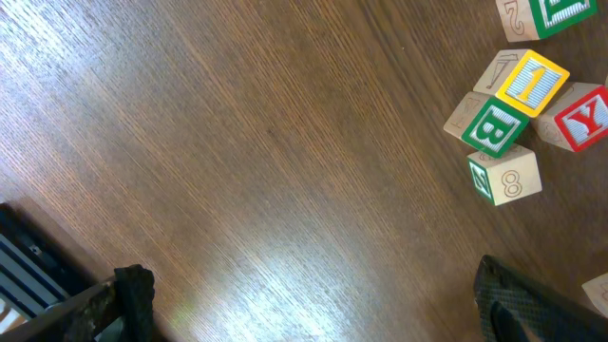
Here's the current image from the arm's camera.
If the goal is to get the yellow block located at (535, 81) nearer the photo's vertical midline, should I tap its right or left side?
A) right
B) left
A) right
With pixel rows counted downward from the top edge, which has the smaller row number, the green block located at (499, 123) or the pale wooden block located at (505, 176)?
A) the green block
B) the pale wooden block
A) the green block
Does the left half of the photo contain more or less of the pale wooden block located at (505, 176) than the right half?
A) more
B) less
B) less
